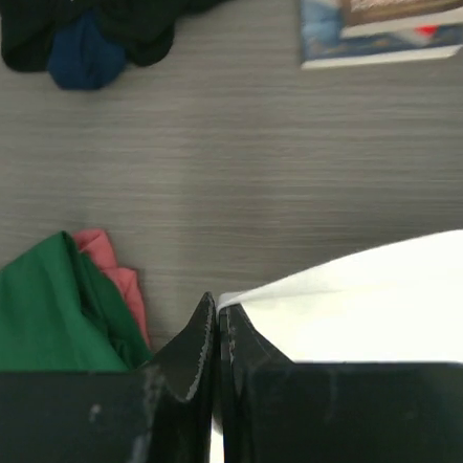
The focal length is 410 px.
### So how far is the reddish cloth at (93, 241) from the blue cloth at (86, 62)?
roughly 17.8 centimetres

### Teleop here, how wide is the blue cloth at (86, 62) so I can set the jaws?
roughly 6.5 centimetres

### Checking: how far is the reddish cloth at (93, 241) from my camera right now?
roughly 42.2 centimetres

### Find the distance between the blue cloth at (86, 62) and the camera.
roughly 40.4 centimetres

